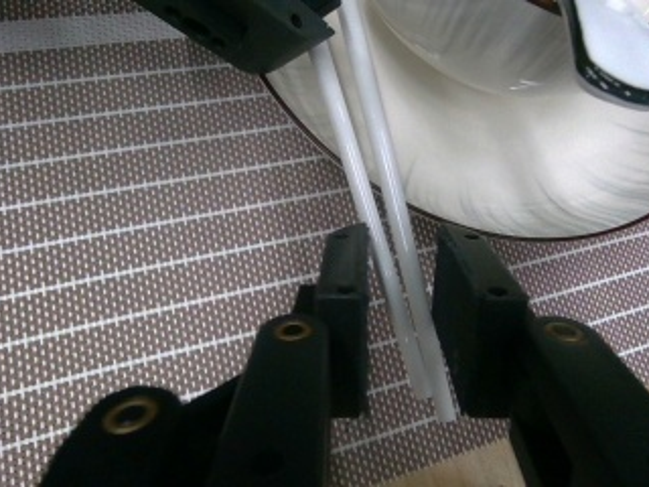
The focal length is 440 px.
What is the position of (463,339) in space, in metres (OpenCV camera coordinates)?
(0.025, 0.017, 0.076)

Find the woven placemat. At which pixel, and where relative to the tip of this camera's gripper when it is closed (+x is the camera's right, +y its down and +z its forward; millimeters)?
(132, 203), offset (-74, -18, 25)

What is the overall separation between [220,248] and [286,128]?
0.150 feet

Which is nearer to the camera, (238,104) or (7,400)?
(7,400)

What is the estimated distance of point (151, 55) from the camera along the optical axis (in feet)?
0.486

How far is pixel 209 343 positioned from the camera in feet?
0.424

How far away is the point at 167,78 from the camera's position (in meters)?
0.147

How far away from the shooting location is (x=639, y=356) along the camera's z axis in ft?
0.472

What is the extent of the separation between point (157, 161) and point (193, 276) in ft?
0.125

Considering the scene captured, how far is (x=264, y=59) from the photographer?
10.8 cm

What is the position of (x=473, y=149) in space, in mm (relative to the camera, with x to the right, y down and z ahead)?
(51, -32, 146)

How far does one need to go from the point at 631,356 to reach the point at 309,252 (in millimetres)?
116

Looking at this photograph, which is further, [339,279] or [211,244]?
[211,244]

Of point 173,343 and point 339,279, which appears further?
point 173,343

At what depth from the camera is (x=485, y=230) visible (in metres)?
0.112

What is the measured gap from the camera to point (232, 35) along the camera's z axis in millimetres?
101

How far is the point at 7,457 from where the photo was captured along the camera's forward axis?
117 mm

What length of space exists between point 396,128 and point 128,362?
0.107 m
